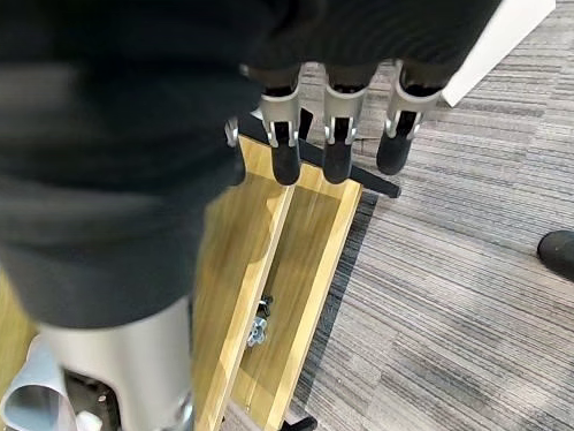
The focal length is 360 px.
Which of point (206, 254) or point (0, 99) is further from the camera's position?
point (206, 254)

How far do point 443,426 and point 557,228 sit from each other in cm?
37.2

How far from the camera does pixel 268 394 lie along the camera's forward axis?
2.384ft

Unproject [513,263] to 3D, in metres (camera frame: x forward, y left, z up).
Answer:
(0.591, -0.361, -0.078)

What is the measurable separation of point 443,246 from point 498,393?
0.826ft

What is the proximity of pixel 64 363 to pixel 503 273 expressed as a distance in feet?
2.20

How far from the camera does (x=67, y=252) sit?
0.05m

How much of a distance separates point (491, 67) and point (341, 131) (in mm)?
624

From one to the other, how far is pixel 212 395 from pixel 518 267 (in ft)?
1.74

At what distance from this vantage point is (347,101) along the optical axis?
5.44 inches

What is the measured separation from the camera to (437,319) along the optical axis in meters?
0.65

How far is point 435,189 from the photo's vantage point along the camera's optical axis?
688 mm

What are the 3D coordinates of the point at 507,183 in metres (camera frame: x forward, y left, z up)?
(0.616, -0.360, 0.050)

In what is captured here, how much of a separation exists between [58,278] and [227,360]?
55.6 centimetres

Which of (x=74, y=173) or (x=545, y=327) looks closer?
(x=74, y=173)

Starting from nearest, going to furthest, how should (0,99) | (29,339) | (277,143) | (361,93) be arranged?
(0,99) → (361,93) → (277,143) → (29,339)

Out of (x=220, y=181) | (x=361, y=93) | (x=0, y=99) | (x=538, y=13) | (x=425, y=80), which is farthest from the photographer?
(x=538, y=13)

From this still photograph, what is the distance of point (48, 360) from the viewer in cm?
43.4

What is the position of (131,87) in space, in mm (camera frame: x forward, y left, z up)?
(45, 19, 15)

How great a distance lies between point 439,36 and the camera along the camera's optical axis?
7.1 centimetres

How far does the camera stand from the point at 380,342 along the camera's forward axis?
0.70 metres

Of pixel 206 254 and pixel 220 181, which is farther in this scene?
pixel 206 254

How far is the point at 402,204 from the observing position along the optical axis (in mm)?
724
